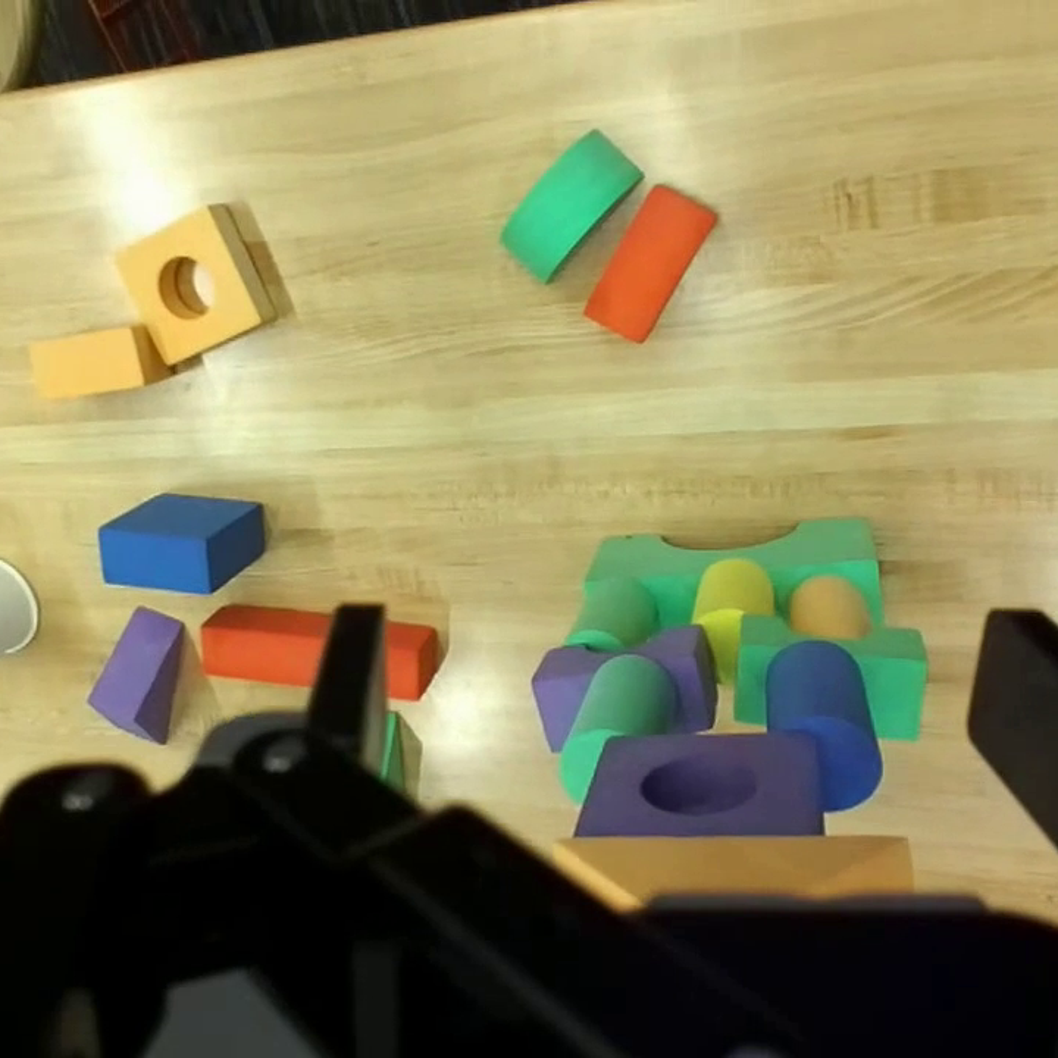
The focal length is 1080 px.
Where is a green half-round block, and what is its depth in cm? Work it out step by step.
Location: (592, 178)
Edge pixels: (518, 259), (618, 149)
Span in the image = √((618 − 518)² + (259 − 149)²) = 149 px
Physical span ≈ 7.7 cm
Distance = focal length × physical span / span in the image = 1080 × 7.7 / 149 = 55.8 cm
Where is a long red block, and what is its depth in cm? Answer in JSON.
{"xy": [266, 641], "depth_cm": 69.6}
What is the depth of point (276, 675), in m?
0.701
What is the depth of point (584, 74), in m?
0.581
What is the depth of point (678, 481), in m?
0.635
